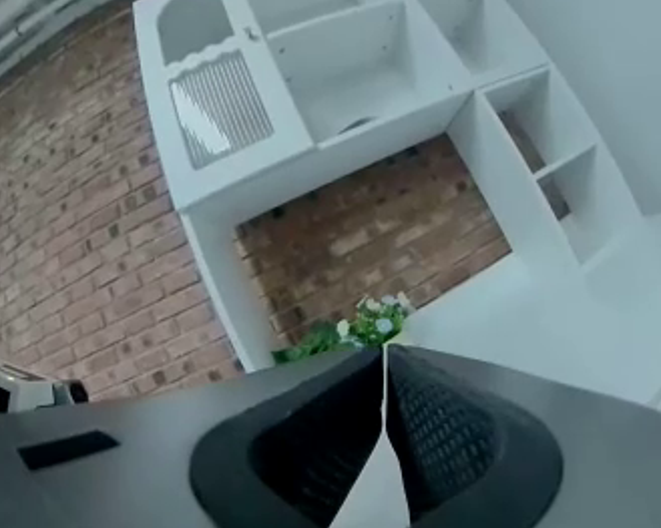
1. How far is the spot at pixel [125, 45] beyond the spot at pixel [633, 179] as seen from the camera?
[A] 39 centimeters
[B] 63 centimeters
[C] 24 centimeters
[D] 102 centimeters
C
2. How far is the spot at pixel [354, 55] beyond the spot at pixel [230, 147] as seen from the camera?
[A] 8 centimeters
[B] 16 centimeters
B
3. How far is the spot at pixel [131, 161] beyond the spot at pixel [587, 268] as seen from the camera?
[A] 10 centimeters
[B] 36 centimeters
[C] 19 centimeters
B
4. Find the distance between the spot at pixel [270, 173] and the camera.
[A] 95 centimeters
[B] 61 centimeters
B
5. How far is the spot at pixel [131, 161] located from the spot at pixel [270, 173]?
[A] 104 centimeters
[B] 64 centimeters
B
